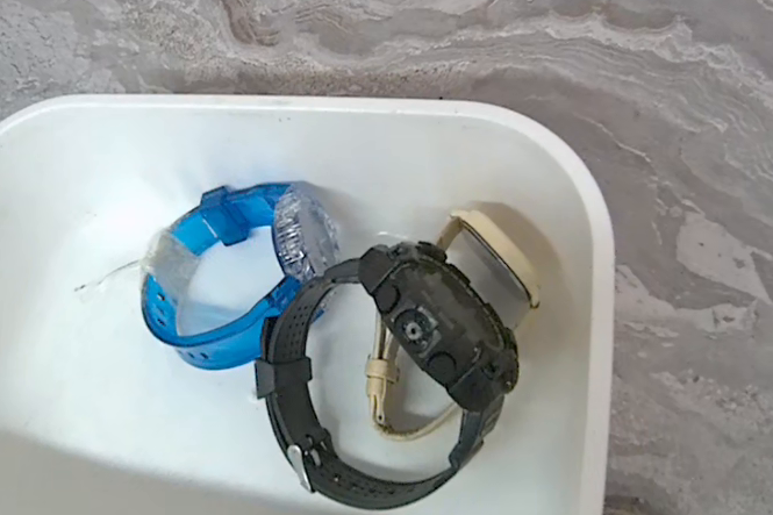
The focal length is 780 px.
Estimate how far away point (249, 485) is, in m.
0.279
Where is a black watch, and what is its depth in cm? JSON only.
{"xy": [453, 333], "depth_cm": 22.1}
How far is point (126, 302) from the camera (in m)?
0.328
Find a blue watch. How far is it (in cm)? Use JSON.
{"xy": [284, 207], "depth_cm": 28.5}
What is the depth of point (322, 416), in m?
0.285
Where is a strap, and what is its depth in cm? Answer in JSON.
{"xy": [284, 372], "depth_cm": 26.0}
